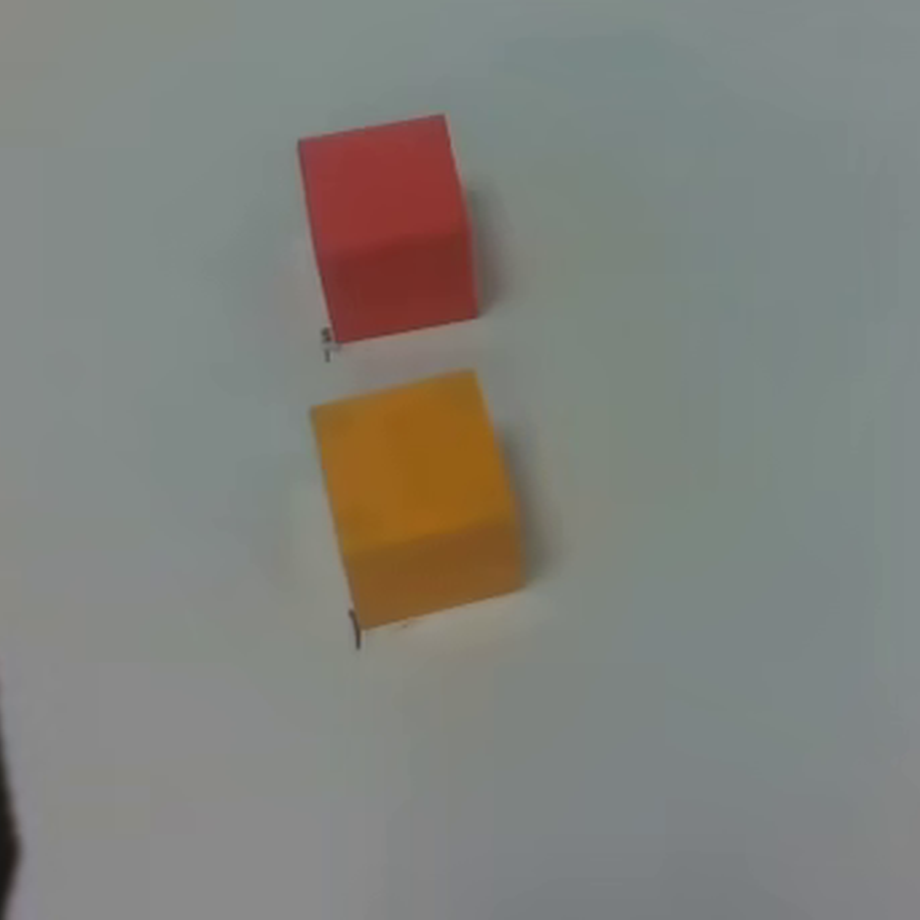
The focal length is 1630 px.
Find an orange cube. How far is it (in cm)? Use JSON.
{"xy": [419, 489], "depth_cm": 37.3}
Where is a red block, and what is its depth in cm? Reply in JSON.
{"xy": [390, 215], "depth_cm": 41.8}
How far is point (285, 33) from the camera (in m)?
0.534
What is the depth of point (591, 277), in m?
0.465
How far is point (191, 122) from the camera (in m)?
0.510
